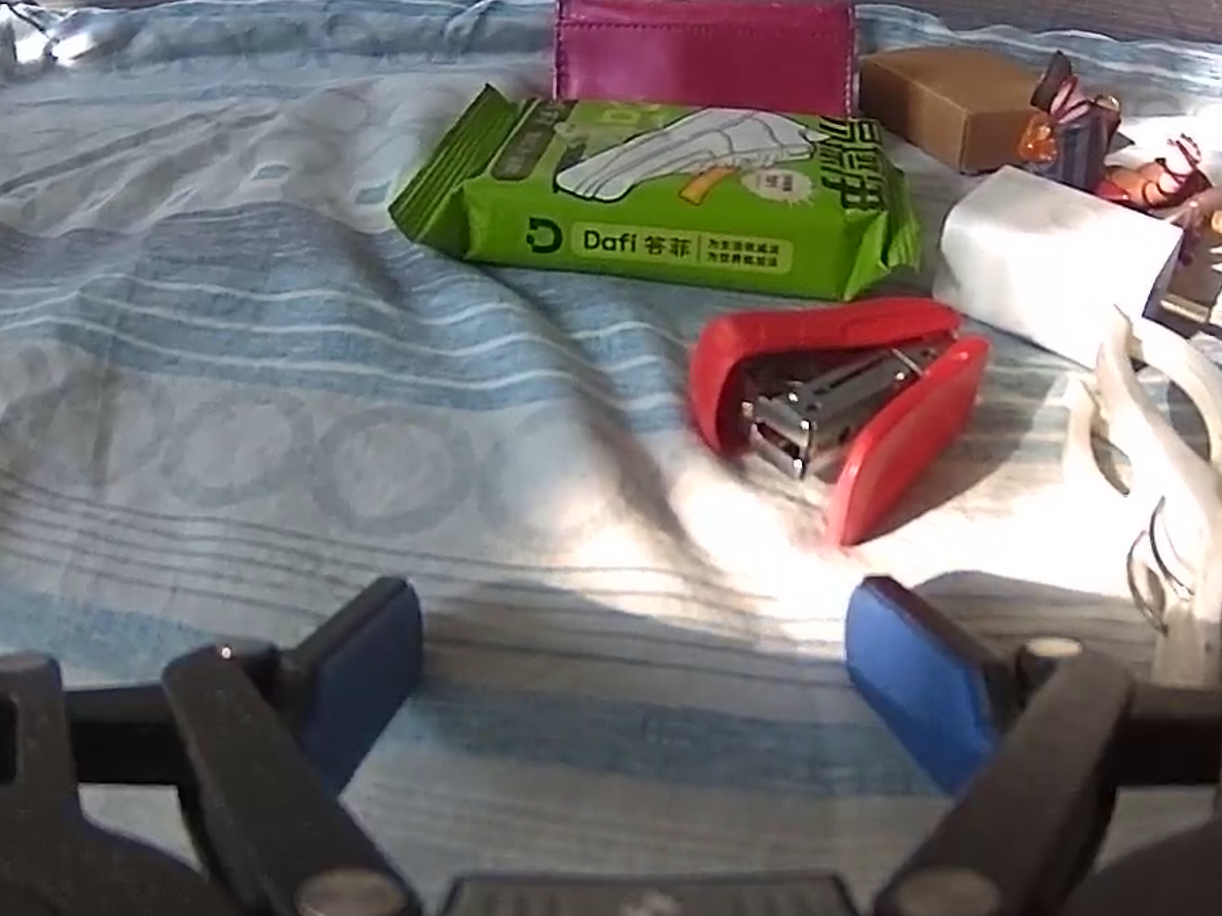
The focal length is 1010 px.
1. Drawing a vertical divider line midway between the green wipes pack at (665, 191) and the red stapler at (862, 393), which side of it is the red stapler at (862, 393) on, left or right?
right
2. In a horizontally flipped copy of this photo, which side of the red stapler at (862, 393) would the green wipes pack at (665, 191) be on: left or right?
right
